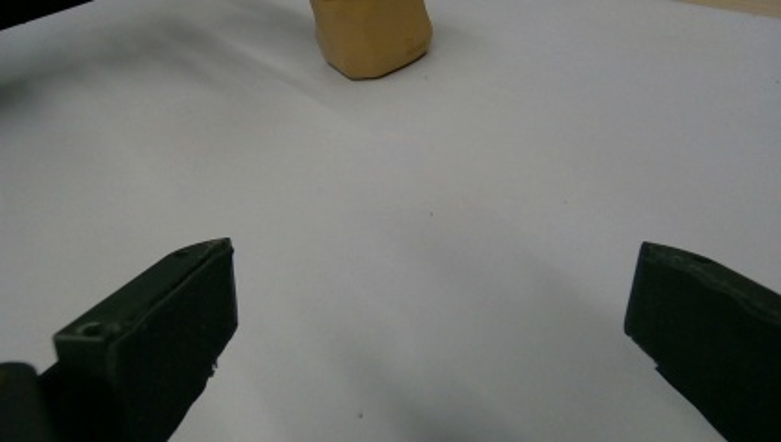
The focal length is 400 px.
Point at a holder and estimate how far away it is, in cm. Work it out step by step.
Pixel: (371, 37)
Endpoints: (317, 40), (430, 40)
Apparent span = 430 - 317 = 113 px
True span ≈ 8.1 cm
Depth = focal length · true span / apparent span = 400 · 8.1 / 113 = 28.7 cm
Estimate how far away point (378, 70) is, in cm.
28.2
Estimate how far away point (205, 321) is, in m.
0.08
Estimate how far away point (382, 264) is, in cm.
18.2
